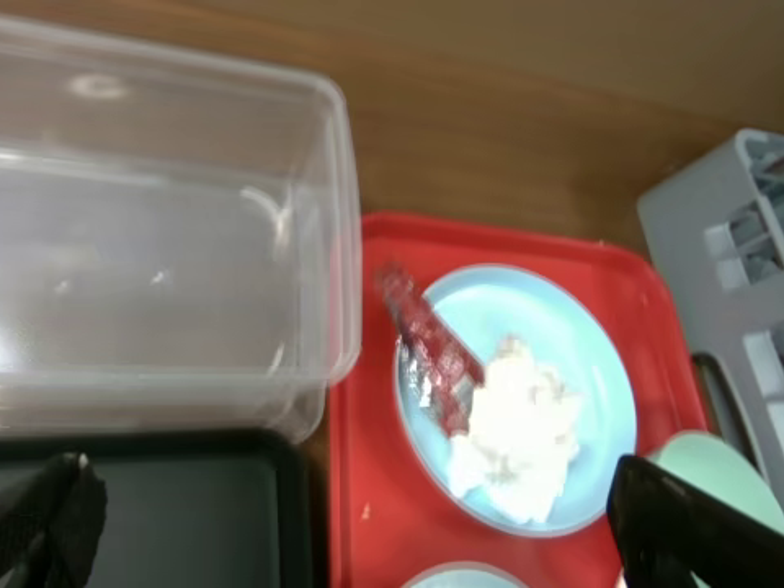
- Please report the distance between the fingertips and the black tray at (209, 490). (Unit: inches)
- The fingertips are 9.2 in from the black tray.
